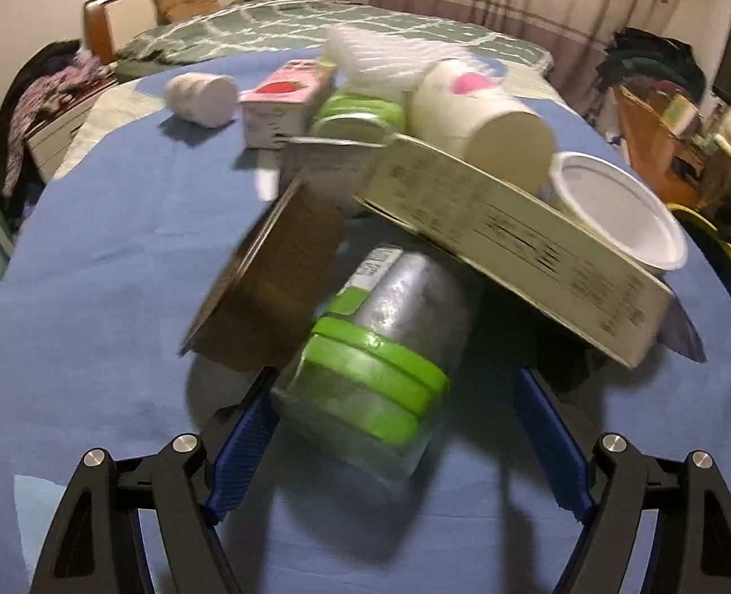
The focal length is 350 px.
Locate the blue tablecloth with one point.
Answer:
(86,308)

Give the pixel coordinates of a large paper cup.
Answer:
[482, 122]

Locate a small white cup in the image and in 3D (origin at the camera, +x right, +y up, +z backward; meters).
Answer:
(198, 95), at (-0.143, 0.164, -0.229)

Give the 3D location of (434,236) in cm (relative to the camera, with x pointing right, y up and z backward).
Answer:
(2.3, 2.1, -11.6)

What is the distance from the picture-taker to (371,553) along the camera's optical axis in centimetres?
10.1

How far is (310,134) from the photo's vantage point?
0.178 m

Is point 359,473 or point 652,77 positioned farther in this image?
point 652,77

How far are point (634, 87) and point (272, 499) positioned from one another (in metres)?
2.416

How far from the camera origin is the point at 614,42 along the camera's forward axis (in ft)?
5.104

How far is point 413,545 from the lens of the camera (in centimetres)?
10.3

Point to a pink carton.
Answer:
(285, 98)

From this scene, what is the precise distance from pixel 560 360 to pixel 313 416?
124 millimetres

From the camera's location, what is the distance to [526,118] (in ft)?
0.426

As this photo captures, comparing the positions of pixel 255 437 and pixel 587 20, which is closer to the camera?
pixel 255 437

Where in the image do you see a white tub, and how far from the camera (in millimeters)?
(624, 216), 174 millimeters

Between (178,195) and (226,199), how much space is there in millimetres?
40

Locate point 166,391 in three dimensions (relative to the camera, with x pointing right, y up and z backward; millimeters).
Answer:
(-88, -42, -131)

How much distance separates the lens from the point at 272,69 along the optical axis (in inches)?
13.18

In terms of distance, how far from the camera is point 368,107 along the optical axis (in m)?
0.174

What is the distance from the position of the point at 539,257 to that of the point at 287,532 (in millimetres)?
131

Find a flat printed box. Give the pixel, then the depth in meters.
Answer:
(511, 240), 0.106 meters

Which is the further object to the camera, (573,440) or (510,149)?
(510,149)

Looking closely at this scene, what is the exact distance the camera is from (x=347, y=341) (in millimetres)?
91
